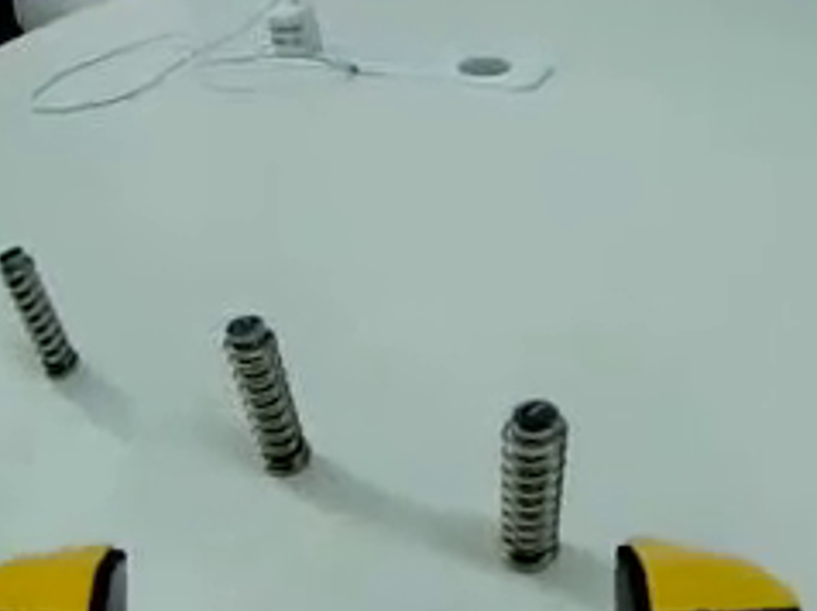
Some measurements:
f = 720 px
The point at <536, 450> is 50 millimetres above the work surface.
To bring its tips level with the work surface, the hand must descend 65 millimetres.
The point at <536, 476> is 40 millimetres above the work surface.
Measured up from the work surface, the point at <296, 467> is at 0 millimetres.
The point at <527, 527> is 17 millimetres above the work surface.
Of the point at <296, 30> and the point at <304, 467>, the point at <304, 467> is lower.
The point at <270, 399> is 33 millimetres above the work surface.
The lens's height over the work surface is 182 millimetres.
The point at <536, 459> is 47 millimetres above the work surface.
